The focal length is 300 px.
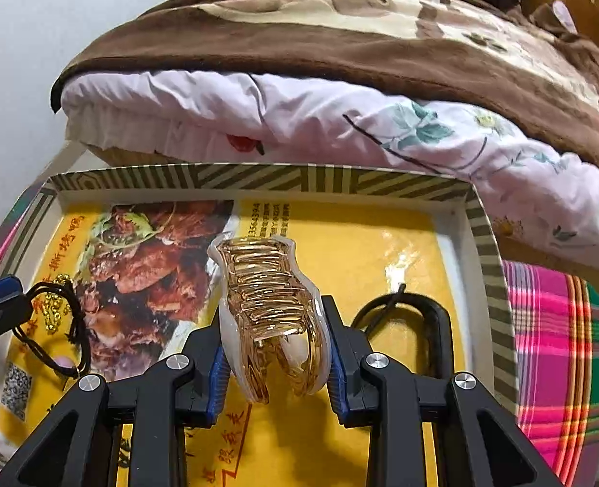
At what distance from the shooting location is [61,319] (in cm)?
15.0

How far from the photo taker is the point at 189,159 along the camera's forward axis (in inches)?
20.11

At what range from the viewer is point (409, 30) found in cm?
52.7

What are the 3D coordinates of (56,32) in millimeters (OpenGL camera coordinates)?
(-1013, 897, -684)

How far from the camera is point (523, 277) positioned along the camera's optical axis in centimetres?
16.0

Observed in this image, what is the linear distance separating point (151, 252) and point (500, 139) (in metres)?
0.410

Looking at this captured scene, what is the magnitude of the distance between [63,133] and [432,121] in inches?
56.27

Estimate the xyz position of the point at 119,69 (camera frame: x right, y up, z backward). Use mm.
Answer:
(-347, 341, -429)

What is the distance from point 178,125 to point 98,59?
0.276 meters

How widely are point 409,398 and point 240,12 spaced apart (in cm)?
76.6

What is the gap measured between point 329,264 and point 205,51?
0.480m

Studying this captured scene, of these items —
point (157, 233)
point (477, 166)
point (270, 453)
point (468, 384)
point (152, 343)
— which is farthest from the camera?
point (477, 166)

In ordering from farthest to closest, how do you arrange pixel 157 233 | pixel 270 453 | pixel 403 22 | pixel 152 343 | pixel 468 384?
1. pixel 403 22
2. pixel 157 233
3. pixel 152 343
4. pixel 270 453
5. pixel 468 384

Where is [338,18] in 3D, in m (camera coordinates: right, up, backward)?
(0.108, 0.536, -0.562)

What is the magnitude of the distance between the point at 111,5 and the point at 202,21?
3.310ft

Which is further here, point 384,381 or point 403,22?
point 403,22

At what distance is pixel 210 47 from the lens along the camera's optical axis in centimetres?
45.0

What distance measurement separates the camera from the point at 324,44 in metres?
0.450

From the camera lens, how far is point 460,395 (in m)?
0.064

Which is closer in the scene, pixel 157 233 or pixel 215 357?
pixel 215 357

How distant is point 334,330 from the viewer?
9.3 cm

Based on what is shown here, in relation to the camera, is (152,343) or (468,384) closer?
(468,384)

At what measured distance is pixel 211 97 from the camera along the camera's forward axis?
40.0 centimetres
